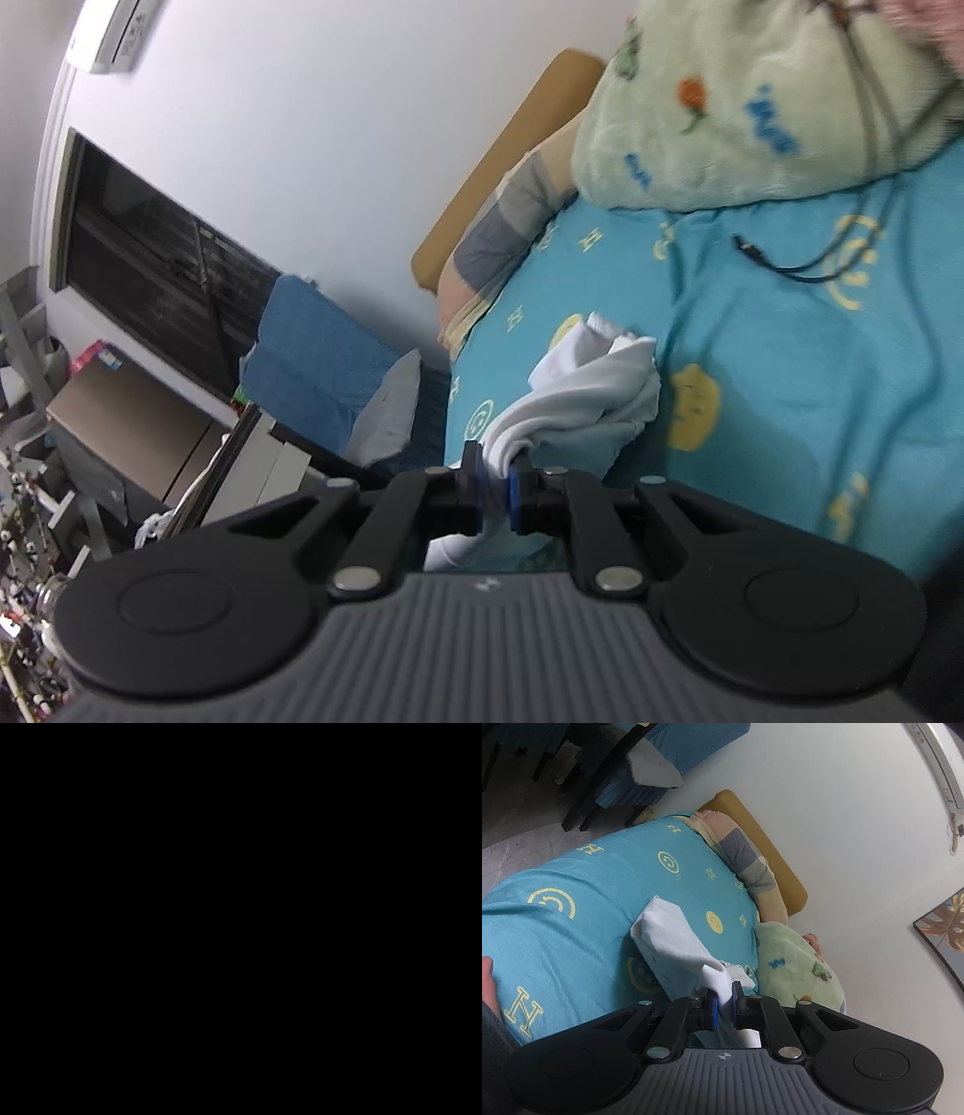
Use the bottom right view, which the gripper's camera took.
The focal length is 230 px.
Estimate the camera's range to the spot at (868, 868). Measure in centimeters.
Approximately 120.5 cm.
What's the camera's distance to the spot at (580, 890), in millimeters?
Approximately 304 mm.
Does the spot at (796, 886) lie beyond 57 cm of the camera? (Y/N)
Y
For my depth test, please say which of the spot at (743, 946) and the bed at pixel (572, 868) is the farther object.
Farther: the spot at (743, 946)
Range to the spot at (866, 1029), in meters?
0.065 m or so.
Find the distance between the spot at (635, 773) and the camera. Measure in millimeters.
Around 638 mm.
